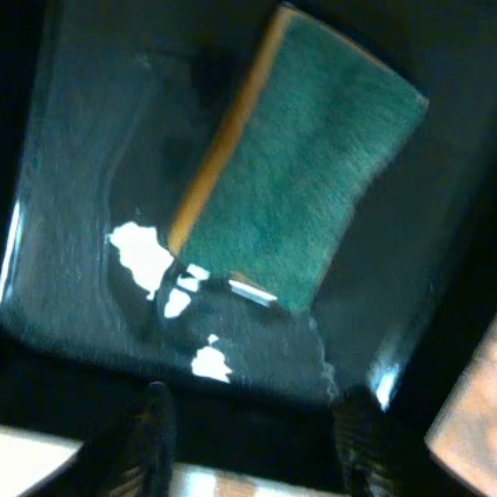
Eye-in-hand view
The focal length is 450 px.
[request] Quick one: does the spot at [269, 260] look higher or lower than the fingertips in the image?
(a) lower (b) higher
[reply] (b)
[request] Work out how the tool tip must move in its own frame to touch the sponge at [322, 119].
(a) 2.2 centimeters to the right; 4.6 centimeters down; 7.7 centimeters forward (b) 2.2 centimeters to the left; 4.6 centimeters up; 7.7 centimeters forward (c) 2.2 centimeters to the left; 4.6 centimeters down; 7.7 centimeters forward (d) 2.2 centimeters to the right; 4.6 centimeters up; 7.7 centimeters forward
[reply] (d)
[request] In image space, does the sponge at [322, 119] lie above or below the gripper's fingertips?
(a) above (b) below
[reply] (a)
